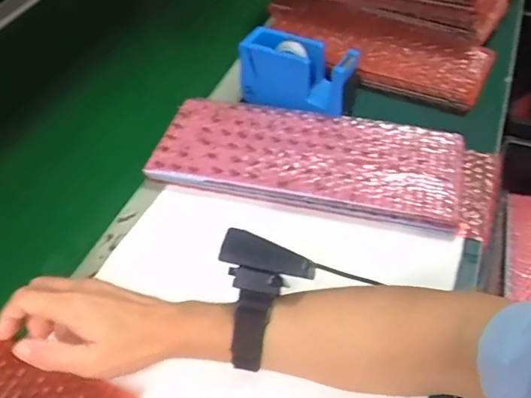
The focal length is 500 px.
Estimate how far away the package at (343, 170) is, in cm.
51.2
